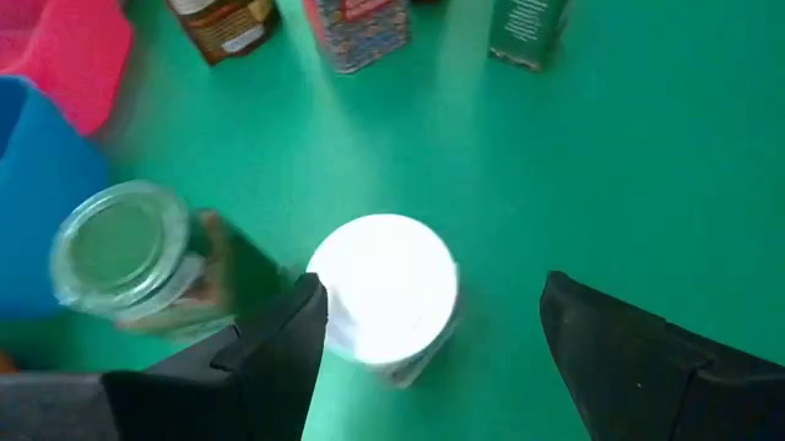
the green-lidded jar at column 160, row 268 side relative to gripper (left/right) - Left.
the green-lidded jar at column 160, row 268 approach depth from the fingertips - 0.6 centimetres.
